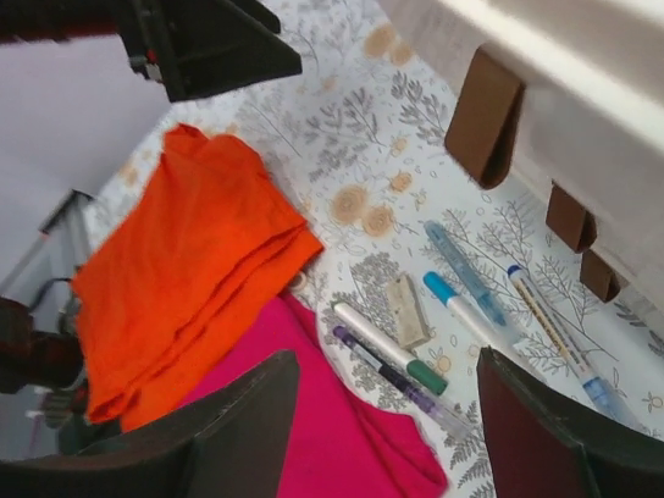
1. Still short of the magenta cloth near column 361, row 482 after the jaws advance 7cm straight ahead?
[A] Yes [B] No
B
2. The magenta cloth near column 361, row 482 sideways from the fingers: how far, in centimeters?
1.9cm to the left
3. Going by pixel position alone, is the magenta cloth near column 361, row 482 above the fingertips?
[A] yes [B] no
B
